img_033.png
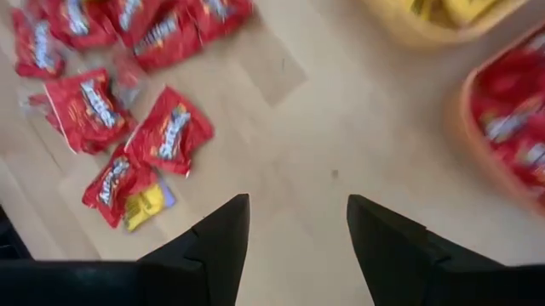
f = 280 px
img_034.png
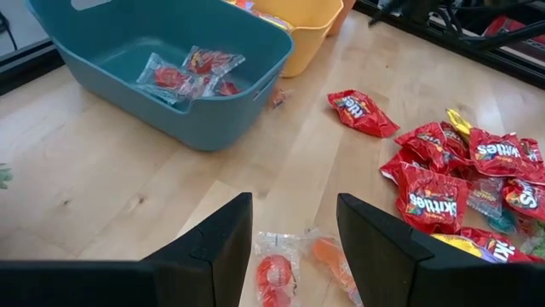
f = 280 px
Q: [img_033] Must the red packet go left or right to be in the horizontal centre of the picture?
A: Right.
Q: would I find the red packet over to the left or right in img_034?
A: Right.
